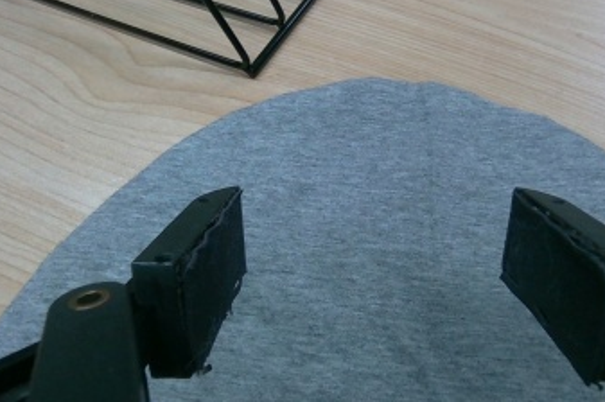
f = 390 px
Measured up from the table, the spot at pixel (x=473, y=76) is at 0.000 meters.
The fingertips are 0.031 meters off the table.
